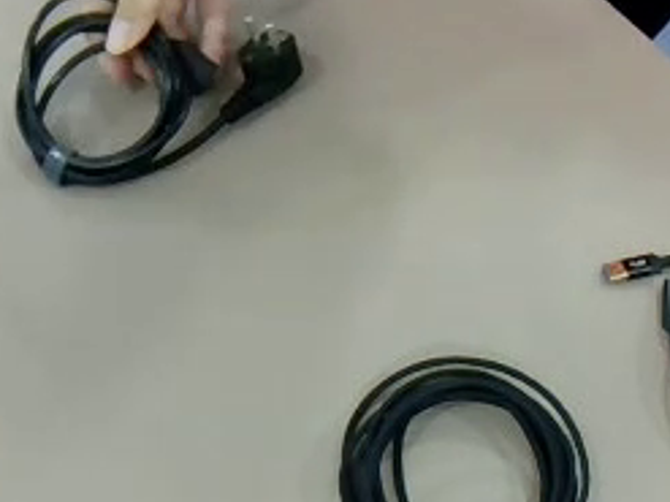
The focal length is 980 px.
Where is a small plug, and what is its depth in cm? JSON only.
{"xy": [269, 58], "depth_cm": 55.0}
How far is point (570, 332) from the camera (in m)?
0.54
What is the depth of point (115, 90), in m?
0.58
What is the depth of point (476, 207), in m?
0.56
